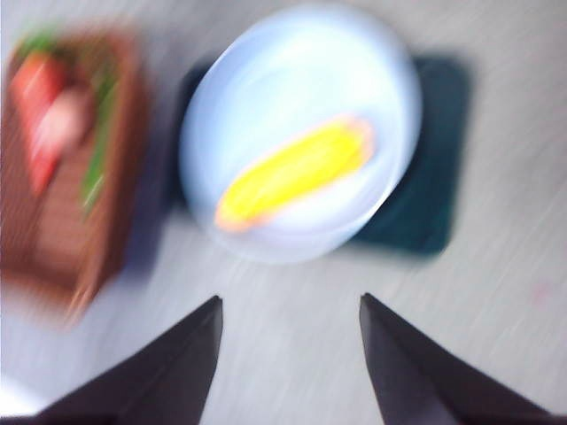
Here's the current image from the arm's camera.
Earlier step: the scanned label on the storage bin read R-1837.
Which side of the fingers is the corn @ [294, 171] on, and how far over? For the corn @ [294, 171]: 2 millimeters right.
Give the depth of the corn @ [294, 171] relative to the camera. 283 millimeters from the camera.
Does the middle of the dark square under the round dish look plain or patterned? It's covered by the dish, so I can't tell
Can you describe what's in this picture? A blurry view from above shows a yellow, elongated item in a pale round dish on a dark square, with a brown container of red, pink and green items to the left and two black gripper fingers at the bottom.
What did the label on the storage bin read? R-1837
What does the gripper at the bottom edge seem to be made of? Black plastic or rubber
